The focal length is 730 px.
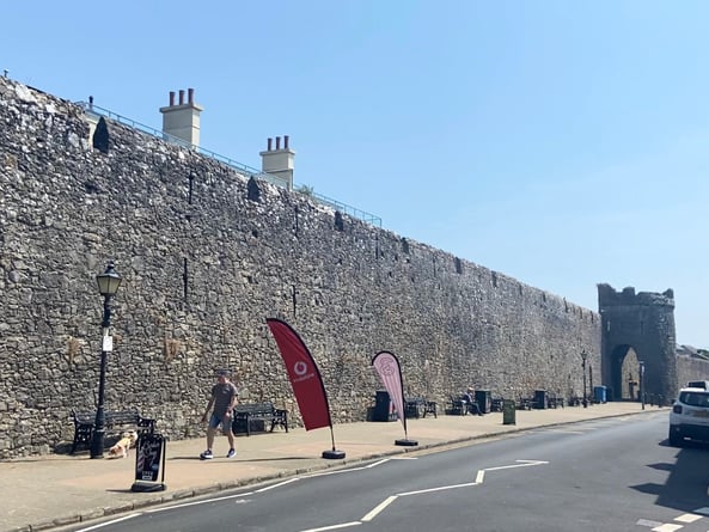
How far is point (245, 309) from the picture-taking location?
19.7 m

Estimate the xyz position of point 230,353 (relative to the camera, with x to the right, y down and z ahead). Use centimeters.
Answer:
(-323, 227, 1895)

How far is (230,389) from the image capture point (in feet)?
44.5

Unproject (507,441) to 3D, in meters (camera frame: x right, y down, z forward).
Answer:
(3.91, 4.49, 18.45)

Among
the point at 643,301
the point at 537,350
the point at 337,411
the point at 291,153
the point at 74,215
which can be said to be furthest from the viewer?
the point at 643,301

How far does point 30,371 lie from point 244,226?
7622mm

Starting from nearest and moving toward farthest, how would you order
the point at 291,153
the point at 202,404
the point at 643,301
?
the point at 202,404
the point at 291,153
the point at 643,301

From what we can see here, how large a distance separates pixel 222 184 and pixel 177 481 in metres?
10.1

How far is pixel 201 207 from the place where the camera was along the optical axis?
1843 cm

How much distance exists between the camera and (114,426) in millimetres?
15055

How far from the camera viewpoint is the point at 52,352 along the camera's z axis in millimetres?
14121

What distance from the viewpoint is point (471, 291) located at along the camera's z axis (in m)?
35.0

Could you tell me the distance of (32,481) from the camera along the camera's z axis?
1065cm

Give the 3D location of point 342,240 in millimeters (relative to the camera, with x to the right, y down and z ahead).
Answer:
(-405, -855, 24749)

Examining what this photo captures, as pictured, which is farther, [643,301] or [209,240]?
[643,301]

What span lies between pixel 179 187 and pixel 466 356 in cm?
1931

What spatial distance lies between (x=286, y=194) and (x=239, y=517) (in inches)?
572

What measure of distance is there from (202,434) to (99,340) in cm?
391

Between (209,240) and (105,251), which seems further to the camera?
(209,240)

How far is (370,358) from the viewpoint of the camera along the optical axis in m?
25.8

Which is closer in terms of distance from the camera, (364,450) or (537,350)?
(364,450)

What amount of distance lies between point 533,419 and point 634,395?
37.3m

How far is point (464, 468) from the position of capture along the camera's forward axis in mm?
12813
